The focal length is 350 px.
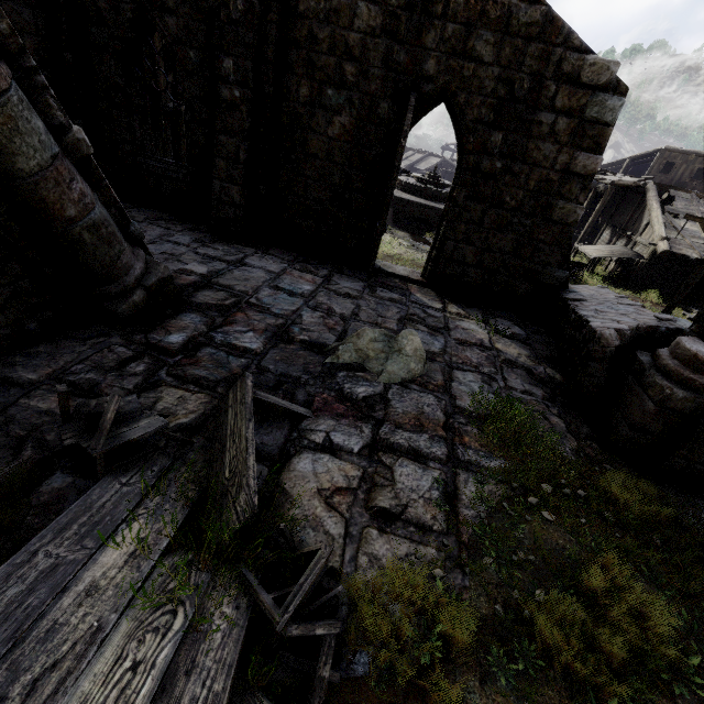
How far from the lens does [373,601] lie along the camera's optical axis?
283 cm

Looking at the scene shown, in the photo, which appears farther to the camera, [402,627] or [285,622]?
[402,627]

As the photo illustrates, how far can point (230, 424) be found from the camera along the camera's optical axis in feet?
11.9

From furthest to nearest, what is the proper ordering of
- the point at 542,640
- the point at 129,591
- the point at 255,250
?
the point at 255,250, the point at 542,640, the point at 129,591

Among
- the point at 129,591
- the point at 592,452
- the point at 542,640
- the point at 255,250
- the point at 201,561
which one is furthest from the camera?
the point at 255,250

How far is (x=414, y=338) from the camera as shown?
228 inches

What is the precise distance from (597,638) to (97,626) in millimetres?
3518

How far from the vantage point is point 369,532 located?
3312 mm

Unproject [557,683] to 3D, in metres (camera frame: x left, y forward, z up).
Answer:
(-1.50, 2.58, -2.43)

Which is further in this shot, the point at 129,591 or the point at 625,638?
the point at 625,638

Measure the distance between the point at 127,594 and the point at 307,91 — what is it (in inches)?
357

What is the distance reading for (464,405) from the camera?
5234mm

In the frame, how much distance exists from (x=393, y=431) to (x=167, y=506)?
2589 millimetres

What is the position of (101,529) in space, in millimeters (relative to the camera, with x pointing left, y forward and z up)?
(1759, 2475, -1249)

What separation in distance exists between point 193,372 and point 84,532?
2.40 meters

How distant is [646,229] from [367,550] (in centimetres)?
2814

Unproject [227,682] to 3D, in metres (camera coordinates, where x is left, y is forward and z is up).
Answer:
(0.69, 1.96, -1.84)

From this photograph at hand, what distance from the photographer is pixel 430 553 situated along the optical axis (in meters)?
3.27

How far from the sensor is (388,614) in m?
2.64

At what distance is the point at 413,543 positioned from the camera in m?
3.31

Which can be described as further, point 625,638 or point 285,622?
point 625,638

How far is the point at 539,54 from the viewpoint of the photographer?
6613 mm

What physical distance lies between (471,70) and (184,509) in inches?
346
